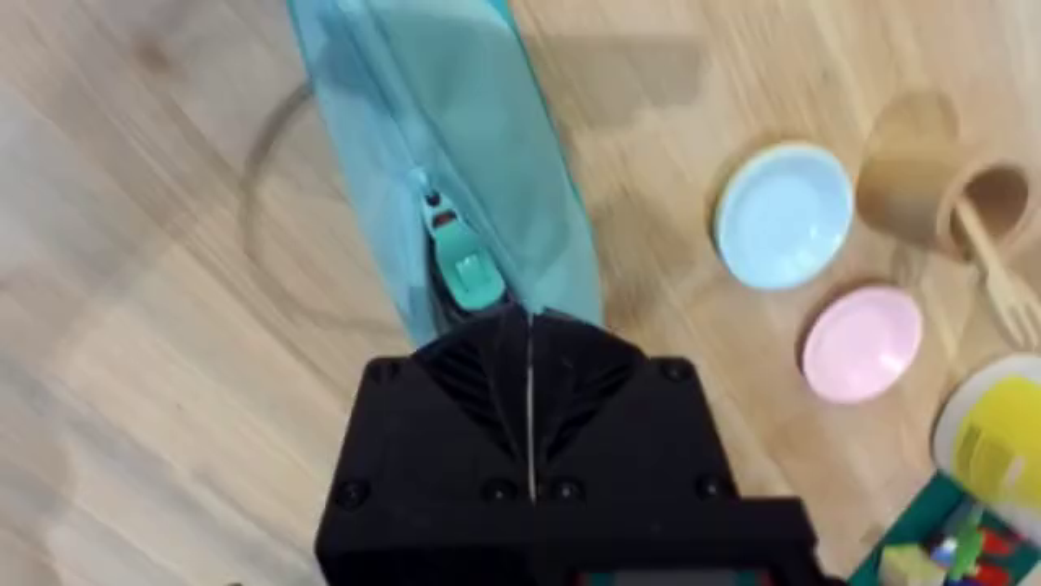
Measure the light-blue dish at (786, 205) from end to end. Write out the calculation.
Physical span ≈ 7.9 cm
Edges: (730, 269), (838, 161)
Span in pixels = √((838 − 730)² + (269 − 161)²) = 153 px
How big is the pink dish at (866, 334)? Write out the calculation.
Physical span ≈ 7.9 cm
Edges: (815, 391), (909, 296)
Span in pixels = √((909 − 815)² + (391 − 296)²) = 134 px
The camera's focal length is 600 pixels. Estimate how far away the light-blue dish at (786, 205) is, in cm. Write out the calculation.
Depth = focal length × physical span ÷ span in pixels = 600 × 7.9 ÷ 153 = 31.0 cm
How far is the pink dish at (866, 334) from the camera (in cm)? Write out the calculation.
Depth = focal length × physical span ÷ span in pixels = 600 × 7.9 ÷ 134 = 35.4 cm
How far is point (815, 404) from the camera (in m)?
0.389
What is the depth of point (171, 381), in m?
0.306
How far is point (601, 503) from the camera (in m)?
0.114
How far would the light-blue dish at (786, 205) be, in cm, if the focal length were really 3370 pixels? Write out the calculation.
Depth = focal length × physical span ÷ span in pixels = 3370 × 7.9 ÷ 153 = 174.0 cm
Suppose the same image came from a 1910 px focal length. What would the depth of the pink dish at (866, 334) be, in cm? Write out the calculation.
Depth = focal length × physical span ÷ span in pixels = 1910 × 7.9 ÷ 134 = 112.6 cm
